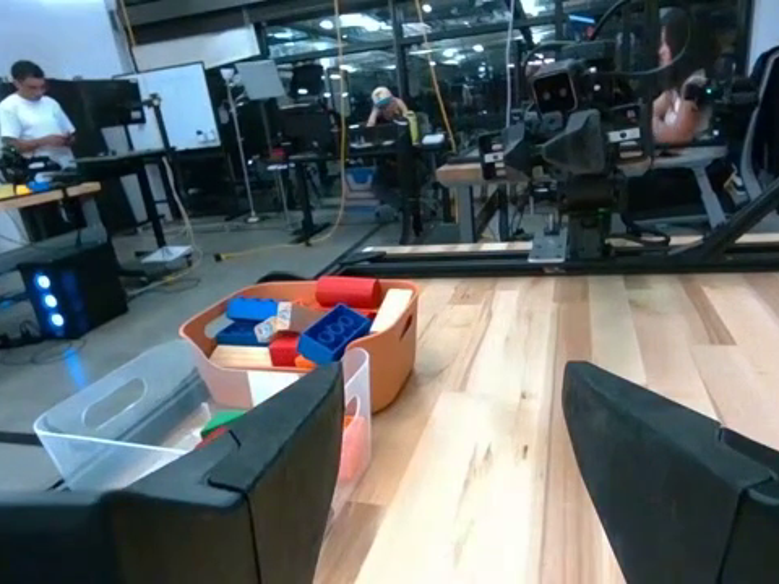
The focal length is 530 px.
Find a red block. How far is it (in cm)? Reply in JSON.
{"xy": [346, 291], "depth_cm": 52.2}
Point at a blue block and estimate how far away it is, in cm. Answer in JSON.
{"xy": [343, 325], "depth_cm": 45.1}
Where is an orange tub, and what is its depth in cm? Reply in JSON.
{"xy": [390, 346], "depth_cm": 44.4}
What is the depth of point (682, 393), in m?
0.401
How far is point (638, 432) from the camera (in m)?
0.078
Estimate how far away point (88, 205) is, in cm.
387.6
